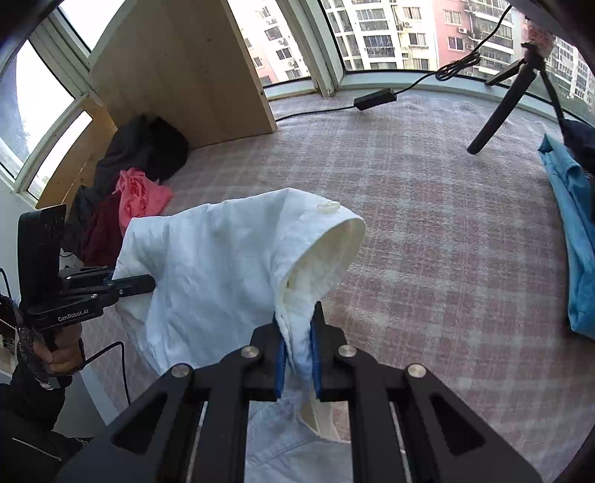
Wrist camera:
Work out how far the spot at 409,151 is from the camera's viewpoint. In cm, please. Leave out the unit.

22.8

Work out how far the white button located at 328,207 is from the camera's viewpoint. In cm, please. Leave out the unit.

10.6

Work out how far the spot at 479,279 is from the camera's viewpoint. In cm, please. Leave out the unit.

14.6

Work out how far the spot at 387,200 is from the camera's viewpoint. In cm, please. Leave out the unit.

21.1

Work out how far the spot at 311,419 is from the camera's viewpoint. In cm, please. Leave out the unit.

9.0

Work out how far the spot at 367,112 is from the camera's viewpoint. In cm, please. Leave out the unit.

28.7

